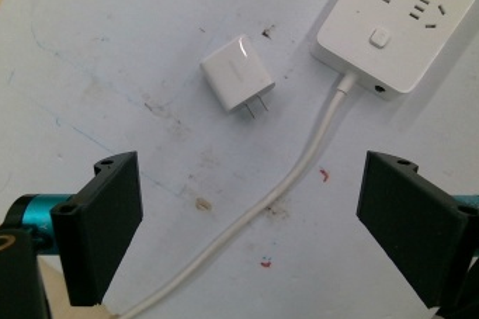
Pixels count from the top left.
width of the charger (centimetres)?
Approximately 4.4 centimeters.
